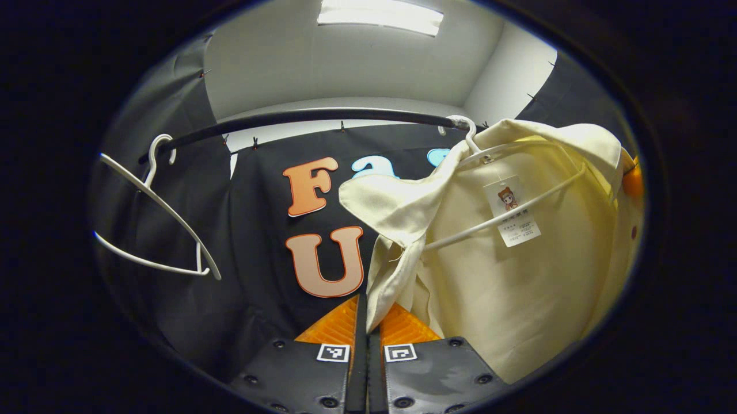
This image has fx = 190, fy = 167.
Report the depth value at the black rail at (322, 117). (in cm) Looks like 17.9 cm.
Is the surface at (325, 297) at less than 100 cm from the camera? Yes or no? yes
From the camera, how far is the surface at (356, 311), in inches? 4.1 in.
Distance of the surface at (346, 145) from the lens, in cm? It's 97.0 cm away.
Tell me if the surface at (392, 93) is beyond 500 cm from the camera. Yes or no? no
